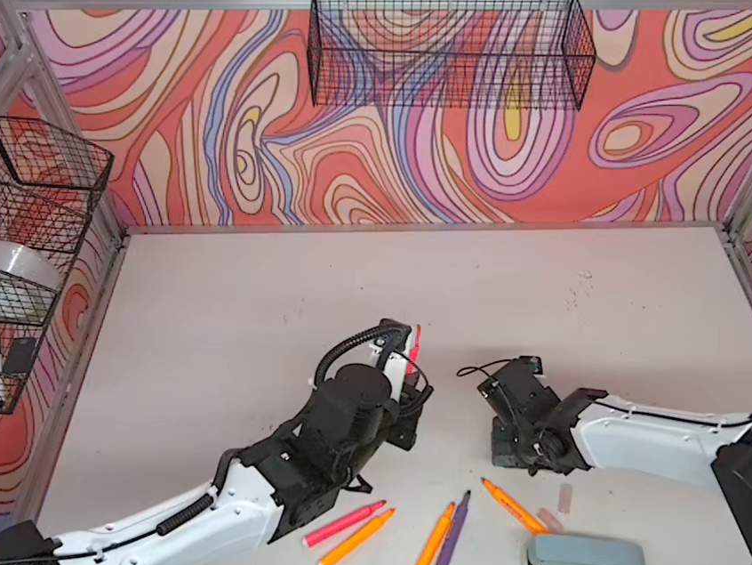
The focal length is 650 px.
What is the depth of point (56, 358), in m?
1.063
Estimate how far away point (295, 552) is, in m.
0.857
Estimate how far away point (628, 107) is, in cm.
110.5
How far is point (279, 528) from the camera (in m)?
0.581
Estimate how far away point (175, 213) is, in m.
1.242
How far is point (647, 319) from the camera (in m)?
1.122
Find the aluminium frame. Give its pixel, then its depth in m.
(36, 60), 0.969 m
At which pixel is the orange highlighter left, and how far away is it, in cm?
(356, 538), 85.9 cm
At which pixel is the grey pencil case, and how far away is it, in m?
(565, 556), 0.795 m
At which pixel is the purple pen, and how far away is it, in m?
(447, 547), 0.848 m
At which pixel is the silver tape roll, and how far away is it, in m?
(13, 278), 0.711 m
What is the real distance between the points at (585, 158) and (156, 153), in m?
0.763
